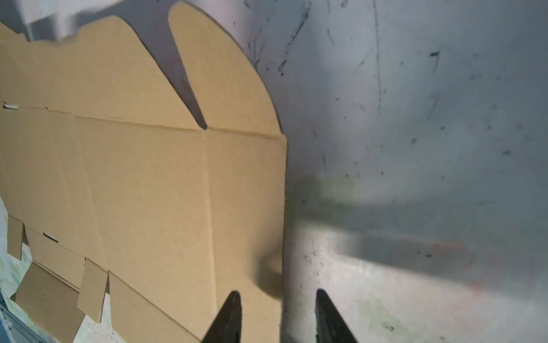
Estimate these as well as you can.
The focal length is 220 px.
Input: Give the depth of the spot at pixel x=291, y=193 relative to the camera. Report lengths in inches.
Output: ~4.5 inches
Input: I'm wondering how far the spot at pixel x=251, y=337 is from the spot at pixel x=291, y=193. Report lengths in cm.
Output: ~9.1 centimetres
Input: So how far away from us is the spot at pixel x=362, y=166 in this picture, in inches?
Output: ~3.8 inches
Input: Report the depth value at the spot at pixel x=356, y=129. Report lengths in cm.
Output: ~9.4 centimetres
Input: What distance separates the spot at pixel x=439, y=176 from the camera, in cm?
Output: ~8.5 centimetres
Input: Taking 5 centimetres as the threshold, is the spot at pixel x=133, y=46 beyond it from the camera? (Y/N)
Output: Y
